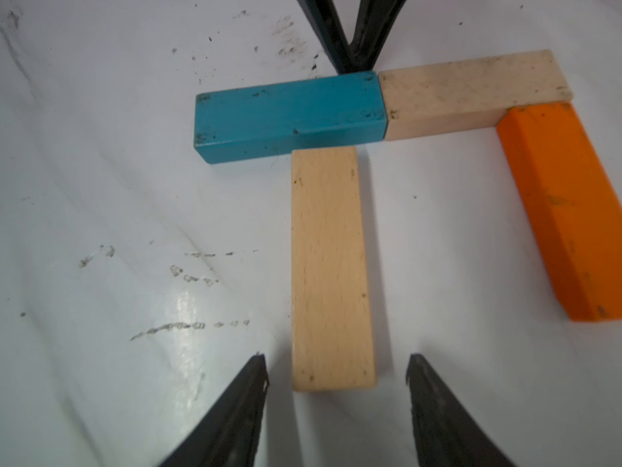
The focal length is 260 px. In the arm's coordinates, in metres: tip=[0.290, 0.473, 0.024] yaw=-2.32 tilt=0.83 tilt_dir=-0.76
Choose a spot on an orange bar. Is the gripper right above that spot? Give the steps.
Orange bar: at (576, 211)
Spot straight below the gripper: (336, 372)
Gap right in the image ~ 0.098 m
Gap up in the image ~ 0.057 m
Image right, in the arm's axes = (cos(yaw), sin(yaw)) = (cos(-2.32), sin(-2.32)) = (-0.681, -0.732)
Image up, in the arm's axes = (-sin(yaw), cos(yaw)) = (0.732, -0.681)
Move = gap right * image right + gap up * image up = 0.098 * (-0.681, -0.732) + 0.057 * (0.732, -0.681) = (-0.025, -0.111) m
New position = tip + move = (0.290, 0.473) + (-0.025, -0.111) = (0.265, 0.362) m
Distance to move = sqrt((-0.025)**2 + (-0.111)**2) = 0.114 m
Lined up (within 0.02 m)? 0.114 >= 0.02, so no
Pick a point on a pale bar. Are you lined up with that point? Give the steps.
Pale bar: at (470, 97)
Spot straight below the gripper: (336, 372)
Gap right in the image ~ 0.064 m
Gap up in the image ~ 0.110 m
Image right, in the arm's axes = (cos(yaw), sin(yaw)) = (cos(-2.32), sin(-2.32)) = (-0.681, -0.732)
Image up, in the arm's axes = (-sin(yaw), cos(yaw)) = (0.732, -0.681)
Move = gap right * image right + gap up * image up = 0.064 * (-0.681, -0.732) + 0.110 * (0.732, -0.681) = (0.037, -0.122) m
New position = tip + move = (0.290, 0.473) + (0.037, -0.122) = (0.327, 0.351) m
Distance to move = sqrt(0.037**2 + (-0.122)**2) = 0.127 m
Lined up (within 0.02 m)? 0.127 >= 0.02, so no
